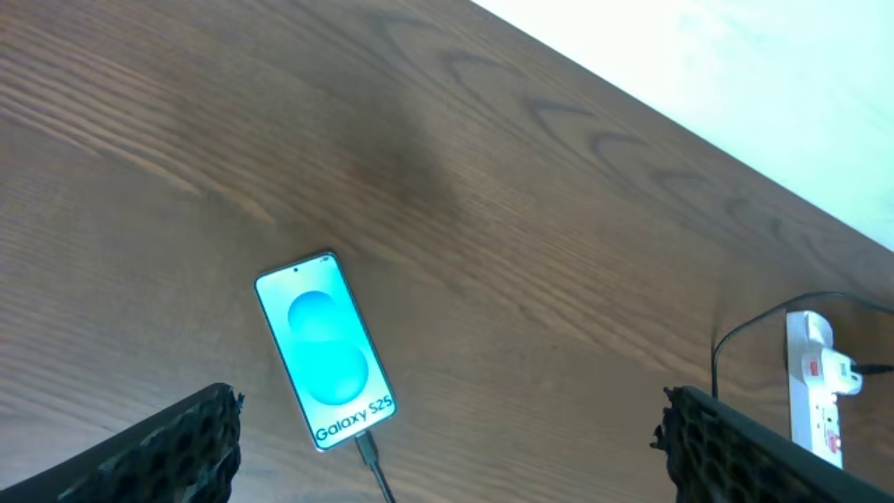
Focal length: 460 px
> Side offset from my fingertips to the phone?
Around 0.106 m left.
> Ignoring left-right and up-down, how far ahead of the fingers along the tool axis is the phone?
Estimated 0.228 m.
